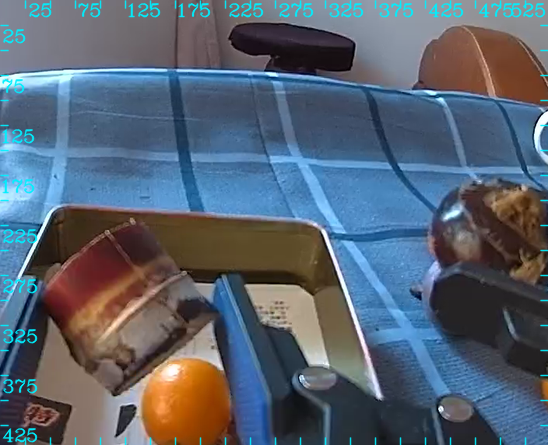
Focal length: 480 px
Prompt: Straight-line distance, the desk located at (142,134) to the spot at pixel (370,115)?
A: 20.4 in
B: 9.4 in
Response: B

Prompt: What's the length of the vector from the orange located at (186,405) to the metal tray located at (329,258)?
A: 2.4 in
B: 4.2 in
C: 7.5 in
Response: B

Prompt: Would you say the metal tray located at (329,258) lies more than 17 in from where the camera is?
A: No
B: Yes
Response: A

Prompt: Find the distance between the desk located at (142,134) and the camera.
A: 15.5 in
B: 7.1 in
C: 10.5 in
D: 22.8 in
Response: A

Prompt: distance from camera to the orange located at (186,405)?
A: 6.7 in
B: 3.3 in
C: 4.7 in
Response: A

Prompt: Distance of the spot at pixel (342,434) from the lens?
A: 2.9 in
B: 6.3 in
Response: A

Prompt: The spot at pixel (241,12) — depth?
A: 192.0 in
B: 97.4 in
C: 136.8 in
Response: B

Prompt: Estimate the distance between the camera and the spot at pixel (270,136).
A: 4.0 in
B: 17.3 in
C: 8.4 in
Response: B

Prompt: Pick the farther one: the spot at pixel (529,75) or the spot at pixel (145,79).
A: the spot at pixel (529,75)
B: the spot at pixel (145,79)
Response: A

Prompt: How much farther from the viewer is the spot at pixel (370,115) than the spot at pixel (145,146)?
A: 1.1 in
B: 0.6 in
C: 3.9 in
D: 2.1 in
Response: C

